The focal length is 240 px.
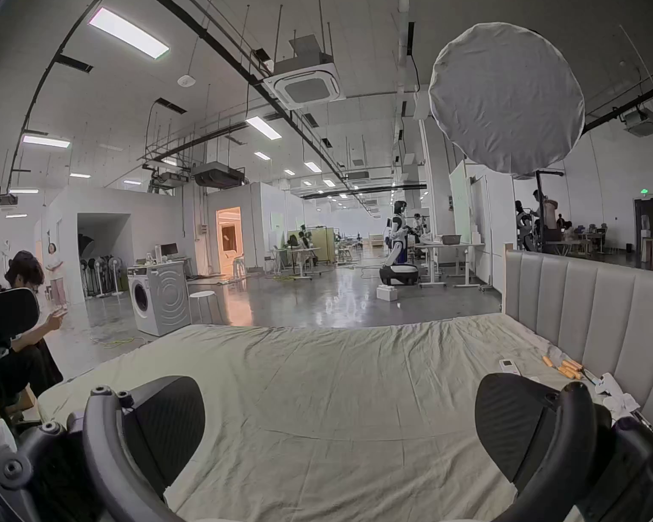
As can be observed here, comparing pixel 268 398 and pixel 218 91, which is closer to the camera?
pixel 268 398

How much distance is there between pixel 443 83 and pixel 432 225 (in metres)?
5.272

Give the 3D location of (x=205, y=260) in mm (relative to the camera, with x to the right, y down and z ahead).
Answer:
(-4133, -16, 7611)

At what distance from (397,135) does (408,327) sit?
7.364 meters

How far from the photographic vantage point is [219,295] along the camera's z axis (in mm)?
4859

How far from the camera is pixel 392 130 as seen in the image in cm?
729.6

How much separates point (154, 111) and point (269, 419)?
8.157 metres

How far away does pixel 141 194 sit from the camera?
6.046 metres

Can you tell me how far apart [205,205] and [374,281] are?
21.137 feet

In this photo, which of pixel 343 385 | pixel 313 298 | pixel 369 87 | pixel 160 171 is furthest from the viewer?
pixel 160 171

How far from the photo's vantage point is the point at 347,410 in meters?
0.589

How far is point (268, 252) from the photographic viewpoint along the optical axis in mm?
7388

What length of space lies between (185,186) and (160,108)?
2.900 meters

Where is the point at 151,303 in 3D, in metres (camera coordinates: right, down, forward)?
(-1.995, 0.479, 2.280)

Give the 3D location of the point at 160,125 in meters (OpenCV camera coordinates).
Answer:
(-5.346, -4.302, 5.767)

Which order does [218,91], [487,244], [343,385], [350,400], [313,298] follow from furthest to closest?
[218,91], [313,298], [487,244], [343,385], [350,400]

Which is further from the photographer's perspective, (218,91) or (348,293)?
(218,91)

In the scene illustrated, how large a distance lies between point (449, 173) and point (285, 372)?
6305 millimetres

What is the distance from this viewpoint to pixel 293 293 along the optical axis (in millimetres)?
4554

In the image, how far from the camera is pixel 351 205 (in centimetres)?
765.1

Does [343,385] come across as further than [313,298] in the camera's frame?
No

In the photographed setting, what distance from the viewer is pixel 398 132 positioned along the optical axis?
6635 mm

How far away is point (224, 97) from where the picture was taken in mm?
5262
